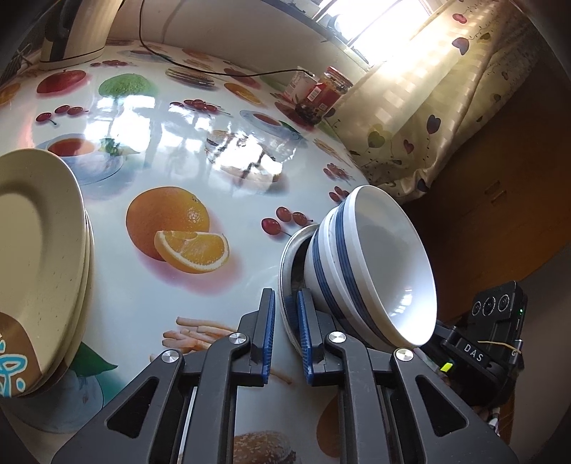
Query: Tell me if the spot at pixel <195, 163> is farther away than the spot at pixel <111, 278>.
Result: yep
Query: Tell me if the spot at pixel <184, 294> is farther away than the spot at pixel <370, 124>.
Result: nope
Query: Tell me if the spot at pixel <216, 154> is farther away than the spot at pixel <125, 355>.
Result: yep
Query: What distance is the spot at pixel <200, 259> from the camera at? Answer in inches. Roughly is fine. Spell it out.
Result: six inches
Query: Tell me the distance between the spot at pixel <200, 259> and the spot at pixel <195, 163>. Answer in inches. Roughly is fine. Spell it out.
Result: four inches
